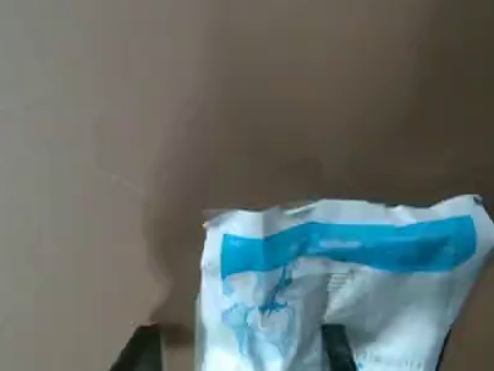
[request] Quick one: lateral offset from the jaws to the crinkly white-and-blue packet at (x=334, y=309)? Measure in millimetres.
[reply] 28 millimetres to the right
